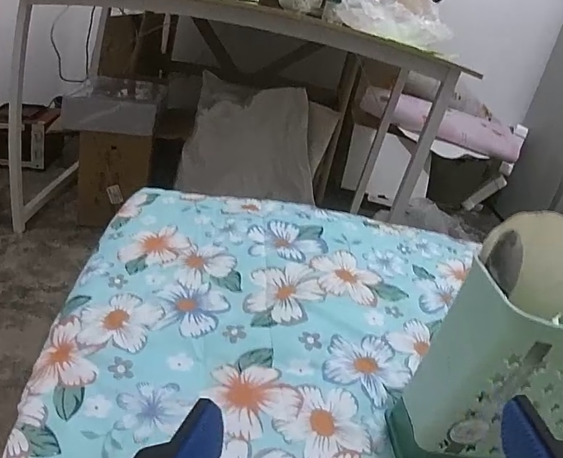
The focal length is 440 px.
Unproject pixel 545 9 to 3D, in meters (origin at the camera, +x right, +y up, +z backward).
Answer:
(1.333, 1.257, -1.871)

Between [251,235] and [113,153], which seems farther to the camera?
[113,153]

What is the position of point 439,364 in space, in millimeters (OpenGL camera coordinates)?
(94, -81, -245)

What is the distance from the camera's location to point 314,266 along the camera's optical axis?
0.405 meters

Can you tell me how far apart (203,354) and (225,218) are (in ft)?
0.620

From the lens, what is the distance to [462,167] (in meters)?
1.979

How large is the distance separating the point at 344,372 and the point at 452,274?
20.9 cm

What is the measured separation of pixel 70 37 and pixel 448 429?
197.2 centimetres

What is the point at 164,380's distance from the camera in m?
0.276

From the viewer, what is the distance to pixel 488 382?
0.209 meters

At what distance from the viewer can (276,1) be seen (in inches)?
45.67

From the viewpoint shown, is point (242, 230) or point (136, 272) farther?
point (242, 230)

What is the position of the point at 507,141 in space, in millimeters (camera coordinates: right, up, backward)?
(1087, 466, -1953)

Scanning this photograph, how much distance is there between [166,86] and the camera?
1.368 metres

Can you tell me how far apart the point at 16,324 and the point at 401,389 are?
0.948 meters

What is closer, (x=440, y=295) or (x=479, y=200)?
(x=440, y=295)

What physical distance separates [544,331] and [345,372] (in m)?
0.156

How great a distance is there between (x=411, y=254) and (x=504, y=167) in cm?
191.0

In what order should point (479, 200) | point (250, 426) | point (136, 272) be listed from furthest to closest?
point (479, 200) > point (136, 272) > point (250, 426)

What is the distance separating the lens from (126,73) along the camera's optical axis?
1.633 meters

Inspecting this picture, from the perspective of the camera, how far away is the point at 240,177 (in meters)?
1.510

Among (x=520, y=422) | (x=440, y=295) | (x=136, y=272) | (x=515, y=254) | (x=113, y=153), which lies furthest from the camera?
(x=113, y=153)

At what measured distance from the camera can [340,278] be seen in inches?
15.73
